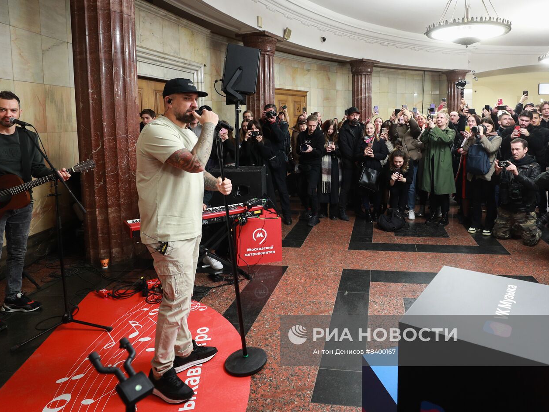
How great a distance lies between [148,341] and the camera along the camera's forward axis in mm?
3010

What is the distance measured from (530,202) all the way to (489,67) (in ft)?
37.2

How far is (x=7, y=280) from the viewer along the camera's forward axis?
3571 millimetres

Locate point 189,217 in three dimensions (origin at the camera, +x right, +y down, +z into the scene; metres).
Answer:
(-0.46, 0.06, 2.34)

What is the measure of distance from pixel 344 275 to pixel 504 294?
3.24 m

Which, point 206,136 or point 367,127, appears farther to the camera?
point 367,127

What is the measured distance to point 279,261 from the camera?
15.8ft

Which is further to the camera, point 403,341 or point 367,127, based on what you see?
point 367,127

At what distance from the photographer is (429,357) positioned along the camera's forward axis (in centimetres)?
100

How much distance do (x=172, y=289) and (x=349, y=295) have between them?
1.95m

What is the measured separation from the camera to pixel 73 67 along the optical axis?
4.96 meters

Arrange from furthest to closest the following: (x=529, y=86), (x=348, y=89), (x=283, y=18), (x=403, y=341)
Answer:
(x=529, y=86) > (x=348, y=89) > (x=283, y=18) > (x=403, y=341)

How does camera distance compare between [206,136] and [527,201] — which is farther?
[527,201]

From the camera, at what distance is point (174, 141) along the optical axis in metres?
2.20

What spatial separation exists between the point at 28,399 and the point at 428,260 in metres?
3.98

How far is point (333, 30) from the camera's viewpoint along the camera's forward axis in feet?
37.2

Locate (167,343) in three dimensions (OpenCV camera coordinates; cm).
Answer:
(-59, 75, 234)

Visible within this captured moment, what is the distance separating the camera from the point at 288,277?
433 centimetres

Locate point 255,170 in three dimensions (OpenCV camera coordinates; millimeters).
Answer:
(-211, -406, 4867)

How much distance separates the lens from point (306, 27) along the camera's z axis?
10405mm

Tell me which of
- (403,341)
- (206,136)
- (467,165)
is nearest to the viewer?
(403,341)

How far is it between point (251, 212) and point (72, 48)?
2.96 meters

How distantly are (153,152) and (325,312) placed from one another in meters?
1.98
